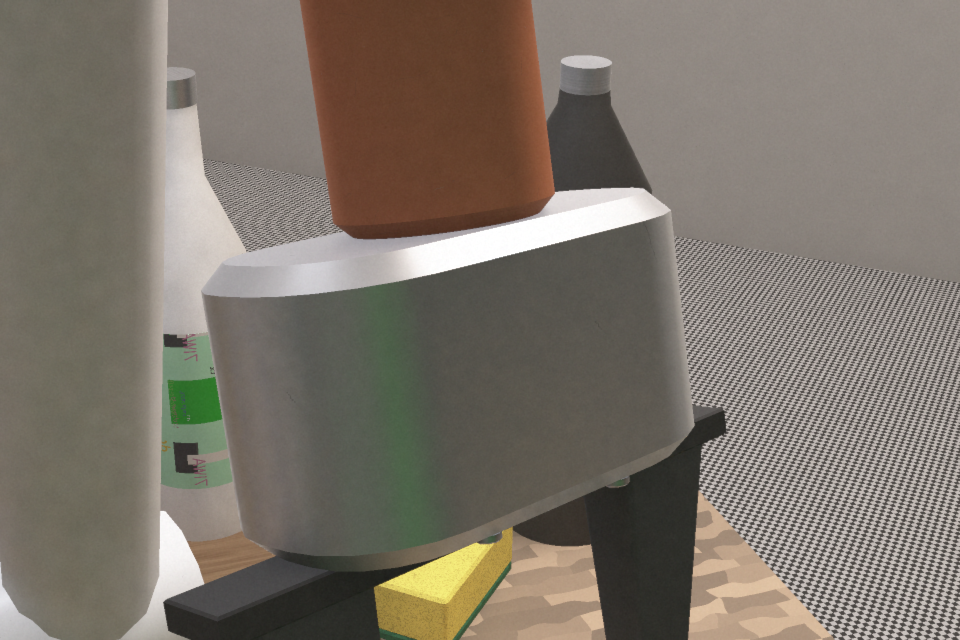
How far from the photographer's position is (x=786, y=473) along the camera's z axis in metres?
2.31

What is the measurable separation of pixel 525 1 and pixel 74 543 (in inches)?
13.05

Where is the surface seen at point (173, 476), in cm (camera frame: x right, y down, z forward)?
(-19.6, 10.0, 88.6)

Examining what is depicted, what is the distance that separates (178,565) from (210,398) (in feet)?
1.01

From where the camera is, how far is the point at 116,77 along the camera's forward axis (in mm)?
398

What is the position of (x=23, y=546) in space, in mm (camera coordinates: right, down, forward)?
(-167, 83, 509)

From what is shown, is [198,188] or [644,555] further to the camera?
[198,188]

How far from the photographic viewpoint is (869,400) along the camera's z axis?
254.6 centimetres

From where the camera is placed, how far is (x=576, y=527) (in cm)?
90.2

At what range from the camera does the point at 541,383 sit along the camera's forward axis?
24.0cm

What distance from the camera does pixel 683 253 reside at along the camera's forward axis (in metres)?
3.17

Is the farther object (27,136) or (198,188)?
(198,188)

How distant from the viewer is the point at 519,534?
92.0 cm

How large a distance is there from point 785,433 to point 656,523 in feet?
7.23

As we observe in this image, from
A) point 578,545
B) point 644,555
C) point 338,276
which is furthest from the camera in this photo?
point 578,545

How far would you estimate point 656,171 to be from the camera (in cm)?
322.1

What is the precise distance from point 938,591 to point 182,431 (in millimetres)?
1469

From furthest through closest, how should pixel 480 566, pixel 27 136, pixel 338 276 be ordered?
1. pixel 480 566
2. pixel 27 136
3. pixel 338 276

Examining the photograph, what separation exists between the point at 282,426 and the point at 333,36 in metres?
0.07

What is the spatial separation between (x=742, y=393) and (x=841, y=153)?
75.1 centimetres

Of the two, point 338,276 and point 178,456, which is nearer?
point 338,276

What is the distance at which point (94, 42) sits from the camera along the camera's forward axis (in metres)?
0.39

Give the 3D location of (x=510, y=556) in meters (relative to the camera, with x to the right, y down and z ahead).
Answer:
(0.019, 0.149, 0.876)
